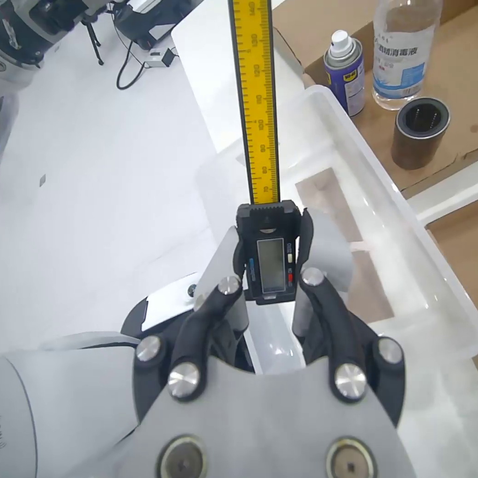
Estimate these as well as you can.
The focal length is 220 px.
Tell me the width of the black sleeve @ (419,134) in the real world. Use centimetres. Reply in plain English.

The width across the black sleeve @ (419,134) works out to 5.2 cm.

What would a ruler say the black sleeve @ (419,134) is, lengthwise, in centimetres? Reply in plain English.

The true length of the black sleeve @ (419,134), not its pixel size, is 8.0 cm.

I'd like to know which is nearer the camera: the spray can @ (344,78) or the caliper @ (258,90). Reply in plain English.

In the depth comparison of the spray can @ (344,78) and the caliper @ (258,90), the closer one is the caliper.

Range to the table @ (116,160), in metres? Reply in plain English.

Measured from the camera, the table @ (116,160) is 1.767 m away.

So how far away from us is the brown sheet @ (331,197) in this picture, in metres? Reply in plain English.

The brown sheet @ (331,197) is at a depth of 0.312 m.

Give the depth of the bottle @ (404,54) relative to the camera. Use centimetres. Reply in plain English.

The bottle @ (404,54) lies at roughly 21.2 cm from the camera.

